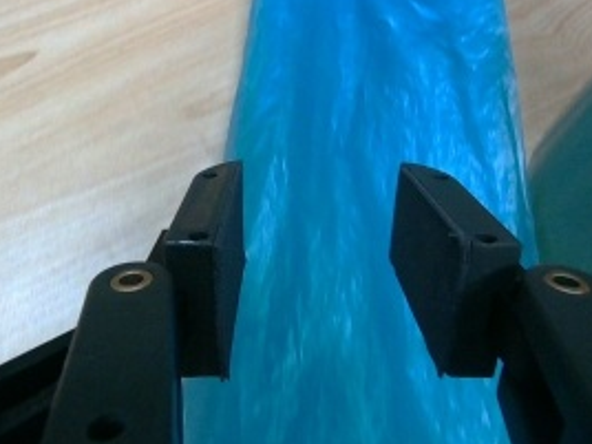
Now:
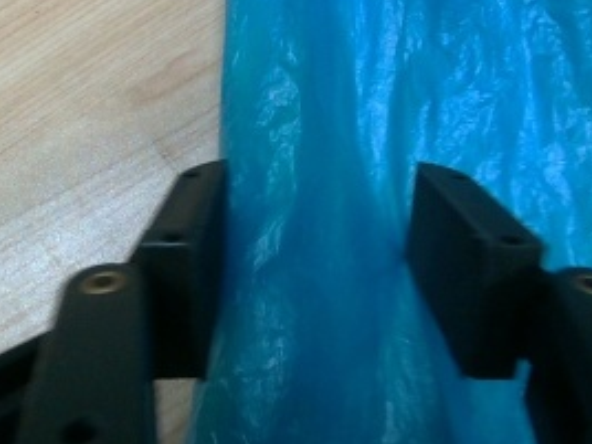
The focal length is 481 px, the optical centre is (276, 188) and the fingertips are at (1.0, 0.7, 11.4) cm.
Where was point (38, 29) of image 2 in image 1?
[122, 62]
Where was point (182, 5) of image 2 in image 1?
[222, 57]
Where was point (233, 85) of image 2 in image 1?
[248, 103]
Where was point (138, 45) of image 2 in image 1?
[192, 79]
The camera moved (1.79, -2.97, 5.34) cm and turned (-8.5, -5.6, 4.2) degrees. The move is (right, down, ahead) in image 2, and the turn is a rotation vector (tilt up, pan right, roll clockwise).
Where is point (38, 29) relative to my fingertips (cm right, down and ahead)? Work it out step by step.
Same point in image 1: (122, 62)
Lens distortion: small
With the camera's turn undone = (122, 62) rotated by (8.5, 5.6, -4.2) degrees = (155, -3)
Shift in x = 155 - 38 = 117 px
Pixels from centre = 155 - 276 = -121 px
Depth = (focal length * move right - pixels from centre * move ahead) / shift = (481 * 1.79 - (-121) * 5.34) / 117 = (860.99 - (-646.14)) / 117 = 1507.13 / 117 = 12.9 cm
Right of the camera = (x - centre x) * depth / focal length = (38 - 276) * 12.9 / 481 = -6.4 cm
Down from the camera = (y - centre y) * depth / focal length = (29 - 188) * 12.9 / 481 = -4.3 cm
From the fingertips = (right, down, depth) - fingertips = (-6.4, -4.3, 12.9) - (1.0, 0.7, 11.4) = (-7.4, -5.0, 1.5) cm
Between the fingers? no
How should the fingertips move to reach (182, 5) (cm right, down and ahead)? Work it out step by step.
Same point in image 1: (222, 57)
Lens distortion: small
With the camera's turn undone = (222, 57) rotated by (8.5, 5.6, -4.2) degrees = (255, -19)
Shift in x = 255 - 182 = 73 px
Pixels from centre = 255 - 276 = -21 px
Depth = (focal length * move right - pixels from centre * move ahead) / shift = (481 * 1.79 - (-21) * 5.34) / 73 = (860.99 - (-112.14)) / 73 = 973.13 / 73 = 13.3 cm
Right of the camera = (x - centre x) * depth / focal length = (182 - 276) * 13.3 / 481 = -2.6 cm
Down from the camera = (y - centre y) * depth / focal length = (5 - 188) * 13.3 / 481 = -5.1 cm
From the fingertips = (right, down, depth) - fingertips = (-2.6, -5.1, 13.3) - (1.0, 0.7, 11.4) = (-3.6, -5.8, 1.9) cm
Between the fingers? no
